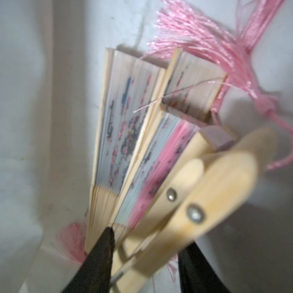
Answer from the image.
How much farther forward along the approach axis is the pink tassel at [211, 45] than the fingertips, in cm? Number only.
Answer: 2.5
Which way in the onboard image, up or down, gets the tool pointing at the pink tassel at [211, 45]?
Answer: up
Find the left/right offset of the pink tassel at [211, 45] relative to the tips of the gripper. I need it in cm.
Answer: right: 2.9
